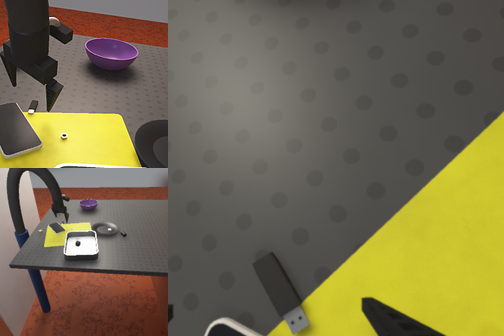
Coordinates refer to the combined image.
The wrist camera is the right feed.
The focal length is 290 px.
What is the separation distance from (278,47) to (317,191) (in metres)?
0.119

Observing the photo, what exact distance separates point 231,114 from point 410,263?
159mm

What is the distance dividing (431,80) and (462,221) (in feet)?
0.312

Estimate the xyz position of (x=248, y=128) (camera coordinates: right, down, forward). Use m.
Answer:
(-0.064, -0.029, 0.205)

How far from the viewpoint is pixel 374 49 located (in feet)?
0.724

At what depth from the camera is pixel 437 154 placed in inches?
7.68

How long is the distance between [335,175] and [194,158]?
105 millimetres

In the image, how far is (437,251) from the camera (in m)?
0.176

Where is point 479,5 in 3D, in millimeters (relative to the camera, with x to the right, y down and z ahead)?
(95, -110, 228)

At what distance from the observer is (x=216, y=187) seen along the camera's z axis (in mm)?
191

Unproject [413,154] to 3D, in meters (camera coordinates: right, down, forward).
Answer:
(0.047, -0.008, 0.195)

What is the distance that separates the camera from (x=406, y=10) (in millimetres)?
230

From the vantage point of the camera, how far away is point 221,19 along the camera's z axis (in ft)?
0.775

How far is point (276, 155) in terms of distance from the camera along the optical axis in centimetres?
19.8

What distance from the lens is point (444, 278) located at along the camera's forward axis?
171 mm

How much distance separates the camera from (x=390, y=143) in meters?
0.198
